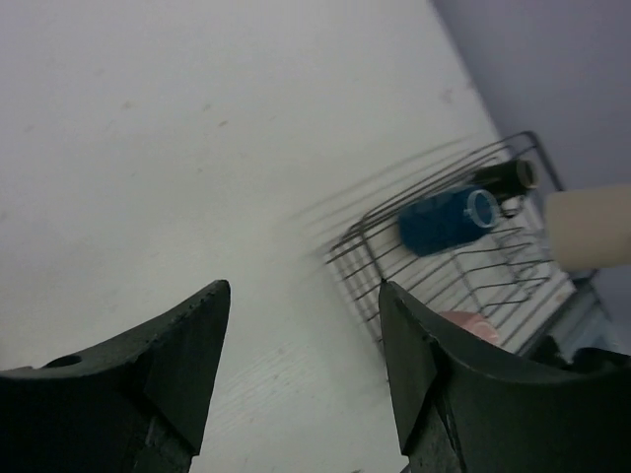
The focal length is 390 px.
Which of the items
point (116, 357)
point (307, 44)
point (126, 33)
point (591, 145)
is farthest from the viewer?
point (591, 145)

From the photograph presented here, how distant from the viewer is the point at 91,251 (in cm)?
37.6

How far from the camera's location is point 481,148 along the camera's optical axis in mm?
717

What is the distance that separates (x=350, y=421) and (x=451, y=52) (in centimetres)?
68.5

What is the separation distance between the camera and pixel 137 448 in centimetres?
8.0

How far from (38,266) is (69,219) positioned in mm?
52

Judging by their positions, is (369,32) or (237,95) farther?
(369,32)

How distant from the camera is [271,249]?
1.539ft

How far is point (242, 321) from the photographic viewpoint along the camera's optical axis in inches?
17.00

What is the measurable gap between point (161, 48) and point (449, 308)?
20.74 inches

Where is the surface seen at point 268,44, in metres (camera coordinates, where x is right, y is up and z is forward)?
(-0.075, 0.275, 0.539)

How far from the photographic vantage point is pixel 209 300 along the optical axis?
12.7 cm

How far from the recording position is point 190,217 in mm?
431

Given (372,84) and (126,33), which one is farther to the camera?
(372,84)

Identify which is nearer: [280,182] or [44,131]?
[44,131]

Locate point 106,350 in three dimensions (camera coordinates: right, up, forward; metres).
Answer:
(-0.047, -0.024, 0.084)

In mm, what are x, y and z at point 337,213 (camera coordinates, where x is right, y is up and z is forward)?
(22, 36, 527)

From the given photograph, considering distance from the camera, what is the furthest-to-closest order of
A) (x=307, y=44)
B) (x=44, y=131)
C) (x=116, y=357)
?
1. (x=307, y=44)
2. (x=44, y=131)
3. (x=116, y=357)

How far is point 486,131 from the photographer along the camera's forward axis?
0.74 m

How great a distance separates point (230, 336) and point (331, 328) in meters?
0.13

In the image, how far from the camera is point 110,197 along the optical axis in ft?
1.30

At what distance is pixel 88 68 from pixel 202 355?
0.43m

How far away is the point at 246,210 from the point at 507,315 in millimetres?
467
